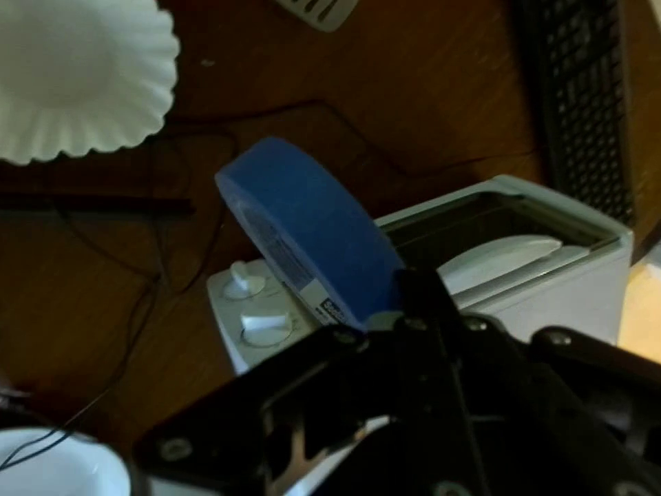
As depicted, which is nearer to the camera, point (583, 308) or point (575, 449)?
point (575, 449)

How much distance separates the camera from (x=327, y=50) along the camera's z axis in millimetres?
475

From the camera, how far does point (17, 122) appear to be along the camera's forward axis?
1.224 ft

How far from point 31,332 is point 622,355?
500 millimetres

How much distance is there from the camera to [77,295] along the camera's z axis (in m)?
0.472

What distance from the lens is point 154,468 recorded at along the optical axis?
0.260 feet

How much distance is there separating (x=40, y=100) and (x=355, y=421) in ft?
1.265

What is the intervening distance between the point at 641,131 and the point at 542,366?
2.355ft

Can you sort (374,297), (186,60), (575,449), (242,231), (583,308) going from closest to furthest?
(575,449)
(374,297)
(186,60)
(583,308)
(242,231)

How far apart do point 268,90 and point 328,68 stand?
0.206 feet

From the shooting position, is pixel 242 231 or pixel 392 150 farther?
pixel 392 150

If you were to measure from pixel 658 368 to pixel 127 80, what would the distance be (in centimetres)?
40.4

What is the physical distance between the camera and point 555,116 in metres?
0.593

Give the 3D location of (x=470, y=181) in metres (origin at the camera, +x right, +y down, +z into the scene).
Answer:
(0.168, -0.080, 0.610)

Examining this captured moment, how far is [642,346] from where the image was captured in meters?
2.477

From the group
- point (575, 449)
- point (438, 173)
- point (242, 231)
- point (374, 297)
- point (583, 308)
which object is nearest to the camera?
point (575, 449)

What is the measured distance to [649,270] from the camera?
2203mm

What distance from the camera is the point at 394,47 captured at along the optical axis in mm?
502

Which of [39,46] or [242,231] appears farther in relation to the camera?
[242,231]

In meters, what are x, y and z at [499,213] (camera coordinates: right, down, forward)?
(0.182, -0.038, 0.549)

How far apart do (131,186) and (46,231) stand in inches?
3.22

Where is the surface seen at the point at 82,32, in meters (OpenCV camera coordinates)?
(-0.189, -0.165, 0.382)

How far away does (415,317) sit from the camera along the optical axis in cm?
13.2
